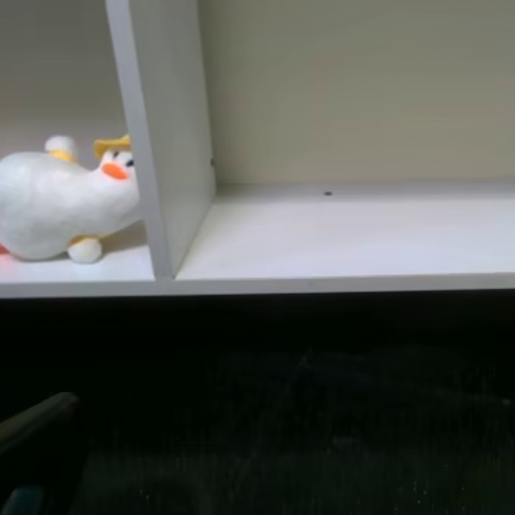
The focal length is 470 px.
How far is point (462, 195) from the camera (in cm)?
43.7
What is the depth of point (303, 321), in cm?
42.8
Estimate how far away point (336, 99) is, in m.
0.434
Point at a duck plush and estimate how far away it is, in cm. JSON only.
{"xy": [59, 205], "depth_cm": 31.1}
